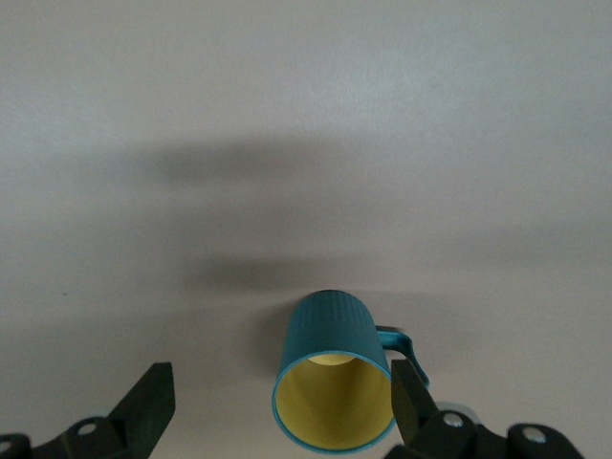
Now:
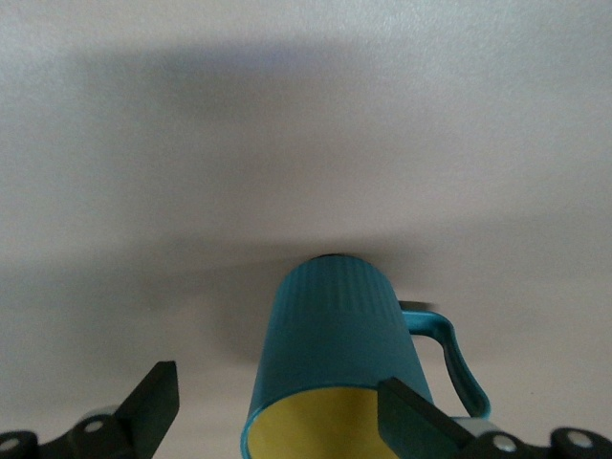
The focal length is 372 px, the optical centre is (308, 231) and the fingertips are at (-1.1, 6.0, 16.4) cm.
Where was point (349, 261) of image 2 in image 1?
[341, 294]
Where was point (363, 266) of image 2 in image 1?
[350, 298]
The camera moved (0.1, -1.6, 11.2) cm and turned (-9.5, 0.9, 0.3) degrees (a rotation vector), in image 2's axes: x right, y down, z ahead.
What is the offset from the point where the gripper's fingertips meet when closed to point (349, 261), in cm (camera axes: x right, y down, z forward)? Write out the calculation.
In image 1: (341, 294)
Lens distortion: small
Without the rotation = (341, 294) rotated by (9.5, -0.9, -0.3) degrees = (335, 232)
Parallax in y = 232 - 261 = -29 px
Pixels from centre = 232 - 231 = 1 px
Depth = (focal length * move down - pixels from centre * move ahead) / parallax = (372 * (-1.6) - 1 * 11.2) / (-29) = (-595.2 - 11.2) / (-29) = -606.4 / (-29) = 20.9 cm
Right of the camera = (x - centre x) * depth / focal length = (349 - 308) * 20.9 / 372 = 2.3 cm
Down from the camera = (y - centre y) * depth / focal length = (261 - 231) * 20.9 / 372 = 1.7 cm
Offset = (right, down, depth) - fingertips = (2.3, 1.7, 20.9) - (-1.1, 6.0, 16.4) = (3.4, -4.3, 4.5) cm
Between the fingers? no
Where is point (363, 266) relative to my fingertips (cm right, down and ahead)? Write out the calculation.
In image 1: (350, 298)
Lens distortion: small
Without the rotation = (350, 298) rotated by (9.5, -0.9, -0.3) degrees = (344, 235)
Parallax in y = 235 - 266 = -31 px
Pixels from centre = 235 - 231 = 4 px
Depth = (focal length * move down - pixels from centre * move ahead) / parallax = (372 * (-1.6) - 4 * 11.2) / (-31) = (-595.2 - 44.8) / (-31) = -640 / (-31) = 20.6 cm
Right of the camera = (x - centre x) * depth / focal length = (363 - 308) * 20.6 / 372 = 3.0 cm
Down from the camera = (y - centre y) * depth / focal length = (266 - 231) * 20.6 / 372 = 1.9 cm
Offset = (right, down, depth) - fingertips = (3.0, 1.9, 20.6) - (-1.1, 6.0, 16.4) = (4.1, -4.1, 4.2) cm
Between the fingers? no
